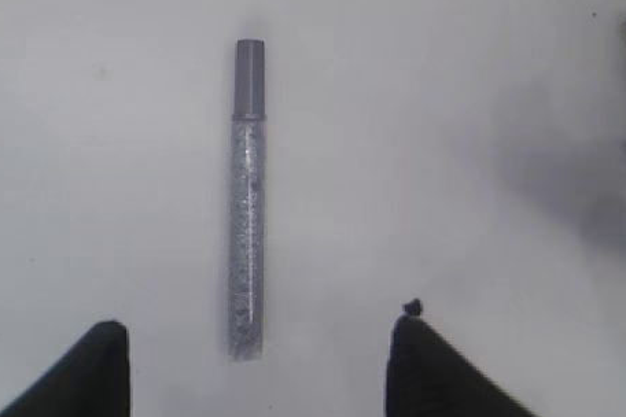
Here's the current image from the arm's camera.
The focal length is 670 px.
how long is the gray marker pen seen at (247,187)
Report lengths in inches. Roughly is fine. Approx. 5 inches
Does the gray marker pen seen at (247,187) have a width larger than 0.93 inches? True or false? False
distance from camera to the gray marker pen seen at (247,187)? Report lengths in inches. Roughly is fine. Approx. 11 inches
